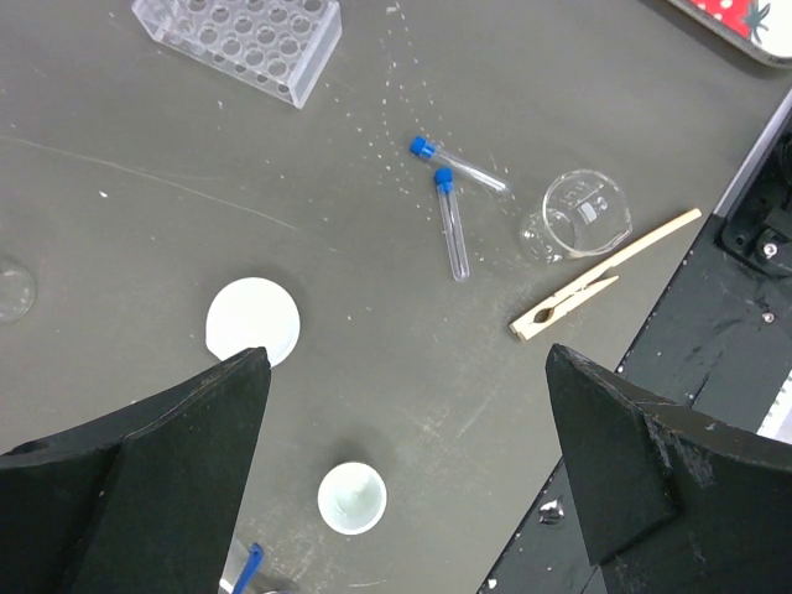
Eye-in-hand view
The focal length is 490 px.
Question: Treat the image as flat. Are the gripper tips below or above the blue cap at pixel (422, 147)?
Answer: below

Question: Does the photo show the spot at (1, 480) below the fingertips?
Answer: yes

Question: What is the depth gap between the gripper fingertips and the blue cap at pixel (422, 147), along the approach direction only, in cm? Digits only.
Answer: 25.0

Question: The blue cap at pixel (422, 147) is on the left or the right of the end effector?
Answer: right

